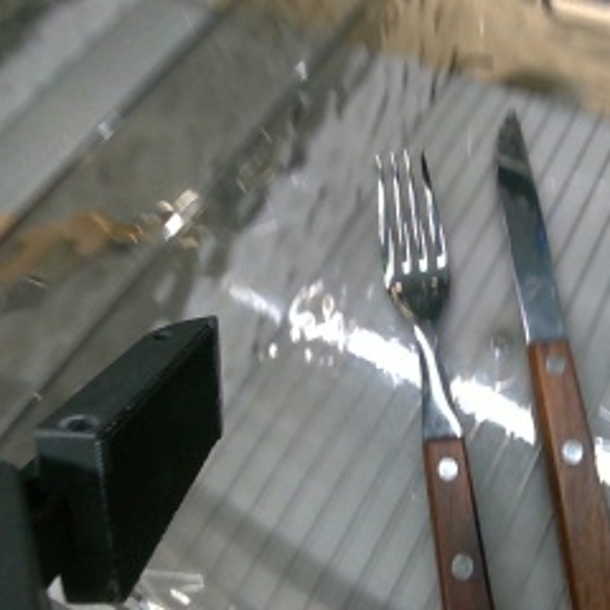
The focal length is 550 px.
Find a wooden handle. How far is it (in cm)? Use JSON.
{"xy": [596, 583], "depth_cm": 15.1}
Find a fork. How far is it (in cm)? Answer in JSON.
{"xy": [410, 222], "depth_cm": 22.1}
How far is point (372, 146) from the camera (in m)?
0.24
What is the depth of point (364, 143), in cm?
24.0
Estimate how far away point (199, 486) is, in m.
0.19
